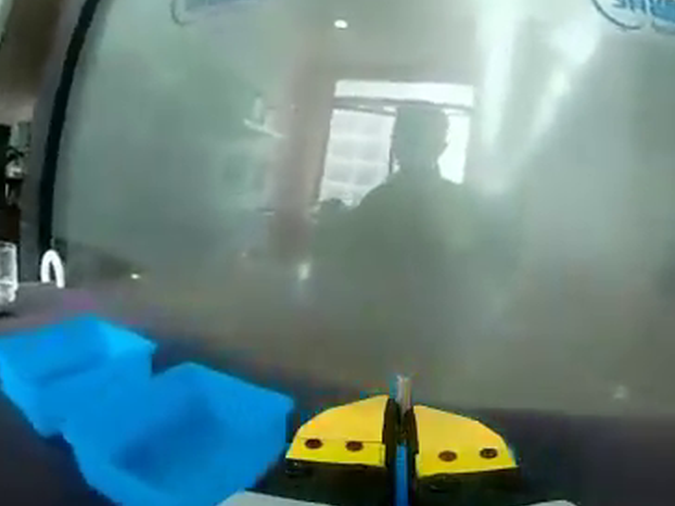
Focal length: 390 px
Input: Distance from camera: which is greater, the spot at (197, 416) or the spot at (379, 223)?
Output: the spot at (379, 223)
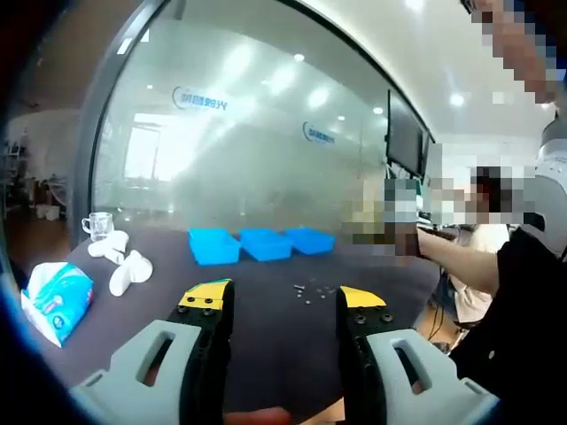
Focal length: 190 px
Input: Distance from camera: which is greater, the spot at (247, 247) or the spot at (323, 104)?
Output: the spot at (323, 104)
